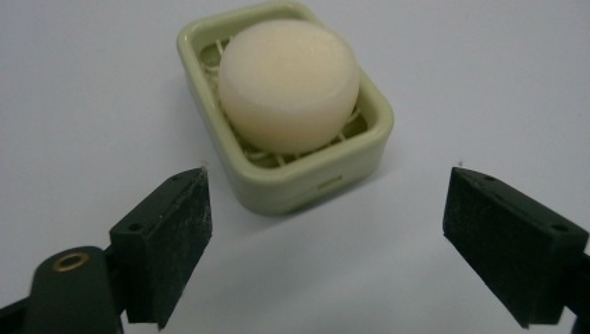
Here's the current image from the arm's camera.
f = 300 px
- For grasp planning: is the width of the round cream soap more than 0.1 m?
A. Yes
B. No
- B. No
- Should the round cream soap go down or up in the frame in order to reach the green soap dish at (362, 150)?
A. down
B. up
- A. down
